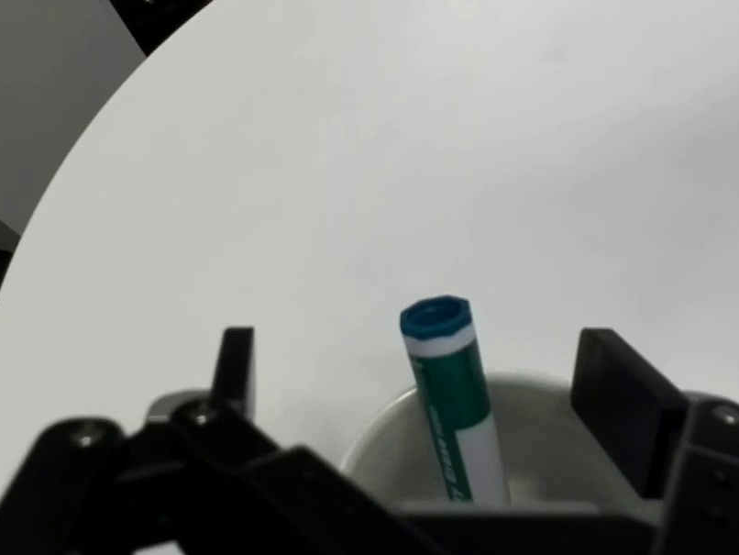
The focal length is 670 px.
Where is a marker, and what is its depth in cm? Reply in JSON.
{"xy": [457, 397], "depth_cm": 17.5}
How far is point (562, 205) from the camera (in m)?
0.312
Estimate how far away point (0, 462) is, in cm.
33.7
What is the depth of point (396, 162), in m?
0.349
